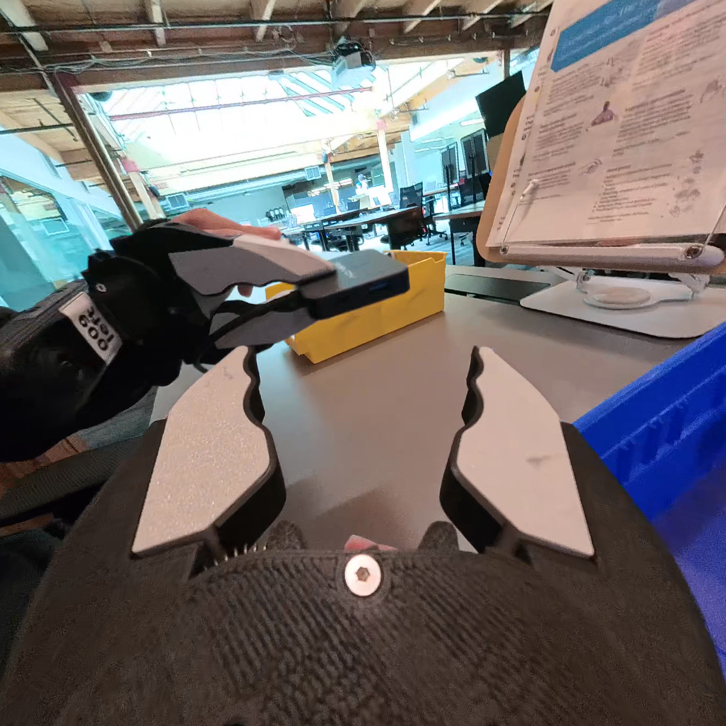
**Work out whether the spot at (55, 244) or the spot at (108, 285) is the more distant one.**
The spot at (55, 244).

**Say the depth of the spot at (101, 584).**
0.05 meters.

**camera distance: the spot at (243, 503) less than the spot at (185, 72)?**
Yes.

**Compute the norm of the vector from the spot at (243, 503) to the spot at (108, 285).**
0.19 meters.

**Find the real distance, not the image one, between the spot at (101, 584) and the spot at (56, 255).**
6.36 meters.

